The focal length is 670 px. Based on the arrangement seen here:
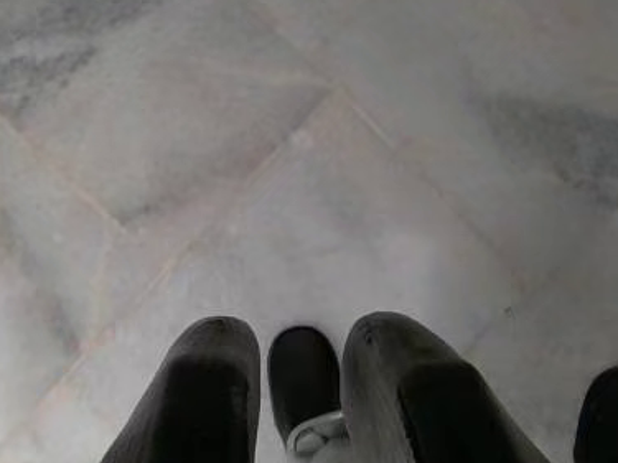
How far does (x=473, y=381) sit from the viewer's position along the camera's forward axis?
87mm

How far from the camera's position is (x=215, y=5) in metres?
0.696

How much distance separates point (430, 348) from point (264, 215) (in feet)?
1.922

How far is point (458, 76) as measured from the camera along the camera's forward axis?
0.696 m

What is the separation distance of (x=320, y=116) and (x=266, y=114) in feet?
0.179

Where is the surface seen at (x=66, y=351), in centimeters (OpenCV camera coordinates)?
(-24.6, 12.2, 65.3)

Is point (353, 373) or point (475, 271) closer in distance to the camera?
point (353, 373)

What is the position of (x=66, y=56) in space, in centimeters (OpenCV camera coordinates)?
(-24.9, -17.9, 68.5)

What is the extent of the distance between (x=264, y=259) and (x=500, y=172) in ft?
0.815

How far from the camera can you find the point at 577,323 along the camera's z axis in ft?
2.207

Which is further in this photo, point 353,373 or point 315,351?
point 315,351

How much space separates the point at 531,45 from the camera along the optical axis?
0.703 metres

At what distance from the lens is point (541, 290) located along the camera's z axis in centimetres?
67.5

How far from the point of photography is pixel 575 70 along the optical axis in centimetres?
70.2

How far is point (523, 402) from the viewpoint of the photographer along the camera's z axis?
663mm

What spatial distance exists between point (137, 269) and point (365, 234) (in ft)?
0.756

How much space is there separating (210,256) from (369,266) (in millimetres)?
160

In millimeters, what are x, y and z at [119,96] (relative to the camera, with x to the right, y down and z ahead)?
(-194, -137, 683)

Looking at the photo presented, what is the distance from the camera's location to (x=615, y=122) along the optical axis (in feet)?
2.285

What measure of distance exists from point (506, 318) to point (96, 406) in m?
0.418
